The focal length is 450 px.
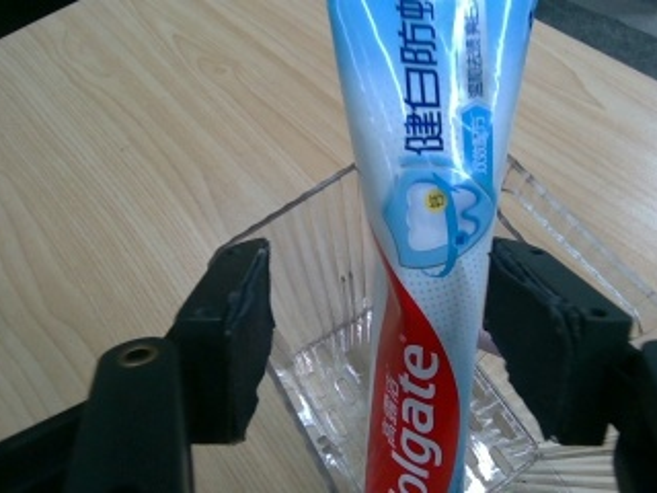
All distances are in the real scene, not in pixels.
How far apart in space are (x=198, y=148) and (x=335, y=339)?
6.19 inches

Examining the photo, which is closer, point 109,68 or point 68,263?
point 68,263

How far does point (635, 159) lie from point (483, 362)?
162 millimetres

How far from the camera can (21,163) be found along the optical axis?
11.78 inches

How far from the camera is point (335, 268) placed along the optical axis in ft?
0.588

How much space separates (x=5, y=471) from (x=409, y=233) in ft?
0.289

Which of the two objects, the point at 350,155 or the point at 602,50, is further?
the point at 602,50

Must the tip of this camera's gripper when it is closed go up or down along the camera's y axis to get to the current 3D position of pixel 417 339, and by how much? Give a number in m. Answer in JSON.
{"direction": "down", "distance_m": 0.018}

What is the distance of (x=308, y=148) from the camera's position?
0.932 feet

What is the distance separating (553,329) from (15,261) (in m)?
0.287

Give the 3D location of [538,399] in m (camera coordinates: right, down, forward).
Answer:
(0.039, 0.028, 0.081)

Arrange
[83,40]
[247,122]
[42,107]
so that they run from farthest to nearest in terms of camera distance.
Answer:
[83,40] > [42,107] > [247,122]

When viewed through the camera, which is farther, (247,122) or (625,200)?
(247,122)

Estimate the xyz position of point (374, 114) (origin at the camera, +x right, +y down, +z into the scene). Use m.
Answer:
(0.011, -0.032, 0.108)

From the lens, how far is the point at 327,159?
0.279 meters

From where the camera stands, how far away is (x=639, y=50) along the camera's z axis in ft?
3.711

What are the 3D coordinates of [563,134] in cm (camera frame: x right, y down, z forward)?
(14.7, -7.0, 27.4)

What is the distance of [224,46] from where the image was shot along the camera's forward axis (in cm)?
34.2

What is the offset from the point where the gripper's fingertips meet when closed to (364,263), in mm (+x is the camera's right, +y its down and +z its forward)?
(3, 1, 75)

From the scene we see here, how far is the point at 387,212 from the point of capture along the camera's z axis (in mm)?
112

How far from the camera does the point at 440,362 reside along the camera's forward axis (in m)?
0.113

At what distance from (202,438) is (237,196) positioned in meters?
0.208

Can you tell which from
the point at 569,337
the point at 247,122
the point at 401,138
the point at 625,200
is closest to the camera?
the point at 569,337

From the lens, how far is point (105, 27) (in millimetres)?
365

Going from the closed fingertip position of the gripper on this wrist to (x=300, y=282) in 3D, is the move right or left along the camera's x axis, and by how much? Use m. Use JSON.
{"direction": "left", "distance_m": 0.022}

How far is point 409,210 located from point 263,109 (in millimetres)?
221

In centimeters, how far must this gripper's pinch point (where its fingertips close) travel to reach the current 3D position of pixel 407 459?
5.9
